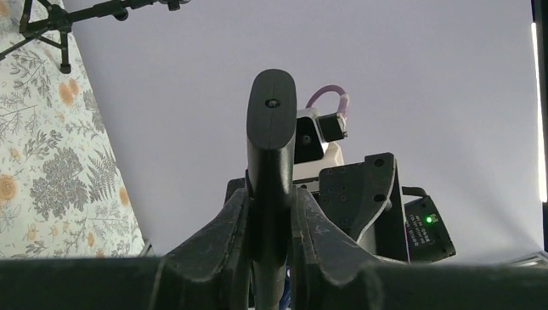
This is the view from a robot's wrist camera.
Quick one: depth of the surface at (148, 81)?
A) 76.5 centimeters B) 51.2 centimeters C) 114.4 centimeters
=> A
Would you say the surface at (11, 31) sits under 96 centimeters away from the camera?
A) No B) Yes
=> B
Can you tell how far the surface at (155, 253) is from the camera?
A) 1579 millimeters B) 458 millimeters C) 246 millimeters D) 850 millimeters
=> D
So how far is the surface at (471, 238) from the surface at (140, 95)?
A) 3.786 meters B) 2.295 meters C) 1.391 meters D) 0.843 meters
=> D
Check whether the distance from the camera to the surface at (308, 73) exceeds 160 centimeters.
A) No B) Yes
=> A
